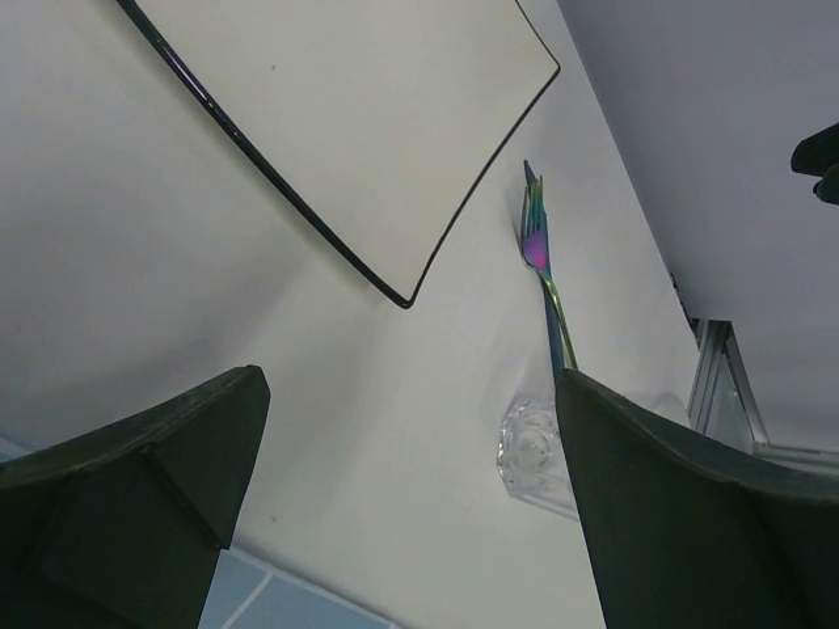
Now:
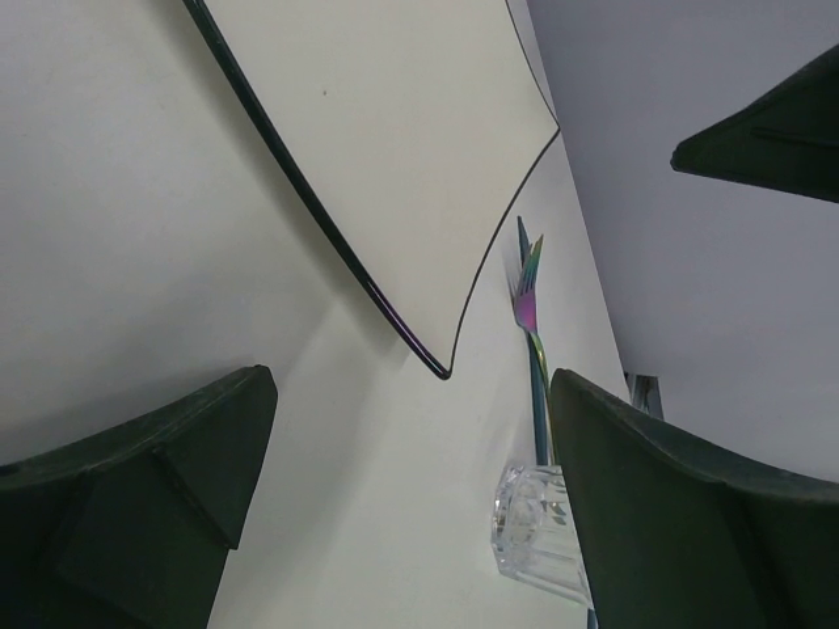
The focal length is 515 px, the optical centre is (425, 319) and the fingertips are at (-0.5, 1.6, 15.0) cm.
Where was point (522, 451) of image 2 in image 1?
[535, 383]
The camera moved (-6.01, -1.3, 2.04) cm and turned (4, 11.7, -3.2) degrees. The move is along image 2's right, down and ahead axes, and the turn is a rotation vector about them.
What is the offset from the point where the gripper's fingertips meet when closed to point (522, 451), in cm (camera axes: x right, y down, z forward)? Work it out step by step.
In image 1: (535, 383)
Lens distortion: small
Without the rotation = (535, 383) rotated by (-4, -11.7, 3.2) degrees = (424, 421)
Disparity in x = 424 − 522 = -98 px
Pixels from centre = 424 − 425 = -1 px
Depth = (focal length × move right − pixels from centre × move ahead) / disparity = (515 × (-6.01) − (-1) × 2.04) / (-98) = (-3095.15 − (-2.04)) / (-98) = -3093.11 / (-98) = 31.6 cm
Right of the camera = (x − centre x) × depth / focal length = (522 − 425) × 31.6 / 515 = 6.0 cm
Down from the camera = (y − centre y) × depth / focal length = (451 − 319) × 31.6 / 515 = 8.1 cm
From the fingertips = (right, down, depth) − fingertips = (6.0, 8.1, 31.6) − (-0.5, 1.6, 15.0) = (6.5, 6.5, 16.6) cm
Is that point where the fingertips would close? no
